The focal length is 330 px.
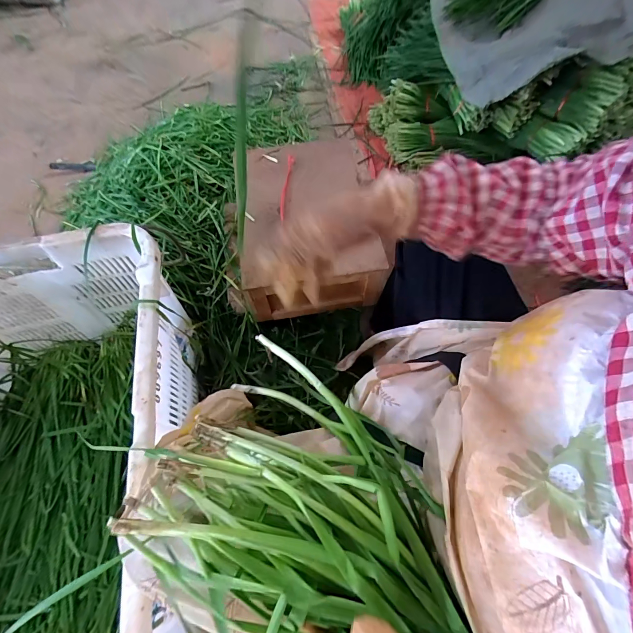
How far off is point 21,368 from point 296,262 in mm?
736

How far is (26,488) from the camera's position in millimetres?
574

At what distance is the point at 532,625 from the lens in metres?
0.151

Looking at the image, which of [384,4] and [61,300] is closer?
[61,300]

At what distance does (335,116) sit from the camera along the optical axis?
1184 mm

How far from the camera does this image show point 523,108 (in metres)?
0.906

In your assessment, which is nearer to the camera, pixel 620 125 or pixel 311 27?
pixel 620 125

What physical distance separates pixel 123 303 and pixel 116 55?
1.314 metres

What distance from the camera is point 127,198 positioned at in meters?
0.796

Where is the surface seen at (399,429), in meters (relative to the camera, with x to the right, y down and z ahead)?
(0.085, 0.115, 0.340)

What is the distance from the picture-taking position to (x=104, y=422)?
0.619 m

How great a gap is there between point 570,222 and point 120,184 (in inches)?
37.99

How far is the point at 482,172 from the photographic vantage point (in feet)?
0.954

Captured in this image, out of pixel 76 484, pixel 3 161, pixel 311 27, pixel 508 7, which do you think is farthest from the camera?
pixel 311 27

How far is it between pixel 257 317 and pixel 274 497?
0.475 m

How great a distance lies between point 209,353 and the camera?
0.747 meters

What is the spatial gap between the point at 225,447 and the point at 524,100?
3.677 feet

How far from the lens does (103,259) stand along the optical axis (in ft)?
1.864

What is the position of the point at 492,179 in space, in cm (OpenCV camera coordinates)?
(15.1, -11.8, 28.6)

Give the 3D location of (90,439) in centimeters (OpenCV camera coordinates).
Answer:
(-41.4, 22.6, 61.1)

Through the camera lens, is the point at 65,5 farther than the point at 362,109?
Yes

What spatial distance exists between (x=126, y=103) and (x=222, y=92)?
0.373 metres

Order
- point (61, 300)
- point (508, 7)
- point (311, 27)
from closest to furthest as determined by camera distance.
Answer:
point (61, 300) → point (508, 7) → point (311, 27)
